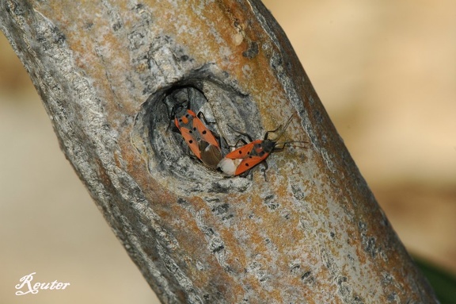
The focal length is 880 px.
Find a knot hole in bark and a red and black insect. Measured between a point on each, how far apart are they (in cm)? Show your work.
Knot hole in bark: pixel (175, 146), depth ≈ 11.7 cm
Red and black insect: pixel (252, 152), depth ≈ 11.1 cm
Gap in the image plane ≈ 1.0 cm
Depth gap = 11.7 - 11.1 = 0.6 cm
Straight-line distance = √(gap in the image plane² + depth gap²) = √(1.0² + 0.6²) = 1.2 cm
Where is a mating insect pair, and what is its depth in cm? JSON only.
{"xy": [213, 145], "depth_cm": 11.7}
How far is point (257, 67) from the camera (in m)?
0.112
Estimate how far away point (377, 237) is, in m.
0.125
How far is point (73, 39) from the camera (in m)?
0.109
